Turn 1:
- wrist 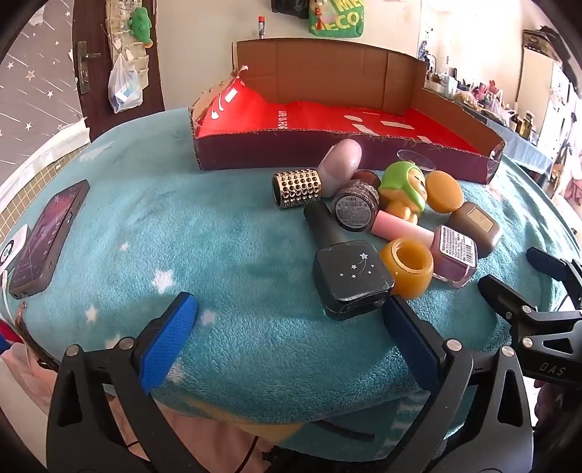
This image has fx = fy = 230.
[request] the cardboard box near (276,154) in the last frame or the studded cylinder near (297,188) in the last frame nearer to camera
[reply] the studded cylinder
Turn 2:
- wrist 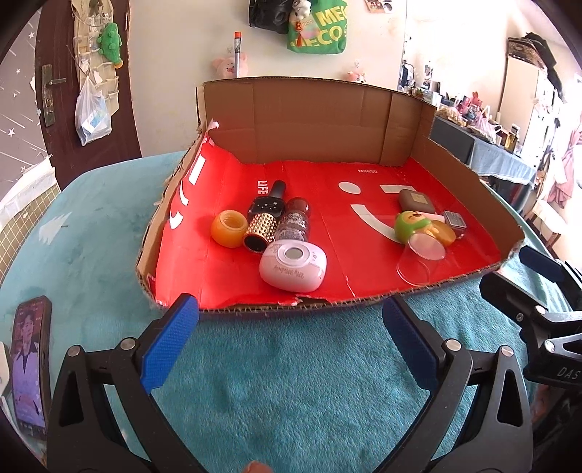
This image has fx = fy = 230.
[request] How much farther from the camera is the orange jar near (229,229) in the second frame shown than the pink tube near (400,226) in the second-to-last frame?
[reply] 0.061 metres
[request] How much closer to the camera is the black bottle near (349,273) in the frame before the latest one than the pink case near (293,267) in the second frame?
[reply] 0.061 metres
